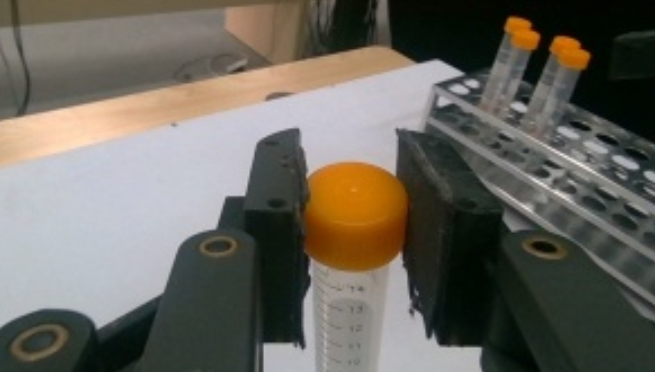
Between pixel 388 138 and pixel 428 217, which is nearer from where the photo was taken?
pixel 428 217

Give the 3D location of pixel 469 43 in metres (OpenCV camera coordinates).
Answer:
(0.383, -0.385, 1.331)

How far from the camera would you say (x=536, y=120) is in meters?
0.417

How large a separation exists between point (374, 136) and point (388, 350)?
0.244 m

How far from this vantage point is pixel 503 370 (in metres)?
0.073

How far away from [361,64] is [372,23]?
1.011 metres

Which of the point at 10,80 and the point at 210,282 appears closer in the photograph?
the point at 210,282

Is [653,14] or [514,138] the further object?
[653,14]

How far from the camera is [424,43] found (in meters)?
1.479

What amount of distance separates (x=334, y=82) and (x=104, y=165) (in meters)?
0.320

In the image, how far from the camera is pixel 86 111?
475 millimetres

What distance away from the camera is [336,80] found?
2.054ft

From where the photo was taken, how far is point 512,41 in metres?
0.431

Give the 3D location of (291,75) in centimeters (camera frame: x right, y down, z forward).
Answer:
(-4.6, -14.0, 61.4)

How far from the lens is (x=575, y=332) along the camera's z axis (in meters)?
0.056

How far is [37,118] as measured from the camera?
45.5 cm

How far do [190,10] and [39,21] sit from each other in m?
0.464

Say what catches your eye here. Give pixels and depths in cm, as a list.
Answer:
- orange cap (356, 222): 8.5 cm
